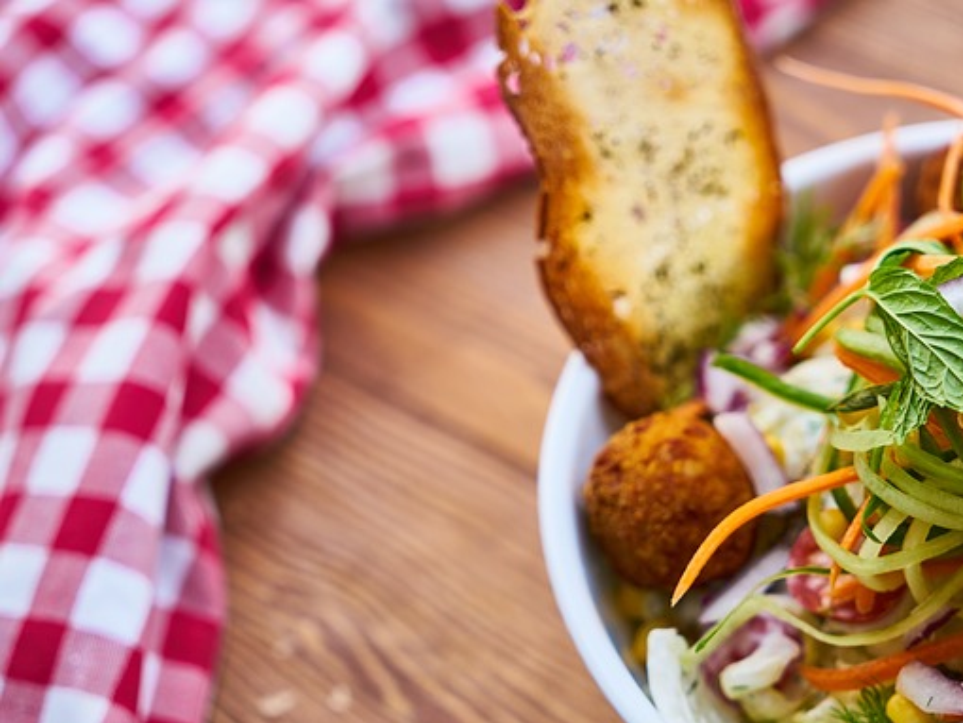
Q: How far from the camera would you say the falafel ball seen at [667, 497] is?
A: That's 408 millimetres.
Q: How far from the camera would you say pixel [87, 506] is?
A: That's 478 millimetres.
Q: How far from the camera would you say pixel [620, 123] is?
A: That's 445 millimetres.
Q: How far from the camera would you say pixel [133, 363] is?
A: That's 497 millimetres.
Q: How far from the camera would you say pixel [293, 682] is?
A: That's 475 millimetres.
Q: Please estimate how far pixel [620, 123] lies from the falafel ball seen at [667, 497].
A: Best guess: 87 millimetres.
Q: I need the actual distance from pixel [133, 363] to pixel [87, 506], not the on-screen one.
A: My estimate is 39 millimetres.
